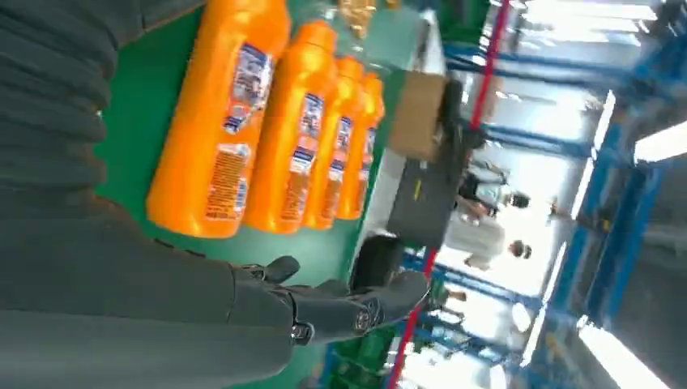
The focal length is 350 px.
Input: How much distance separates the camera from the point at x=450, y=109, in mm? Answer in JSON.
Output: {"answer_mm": 921}
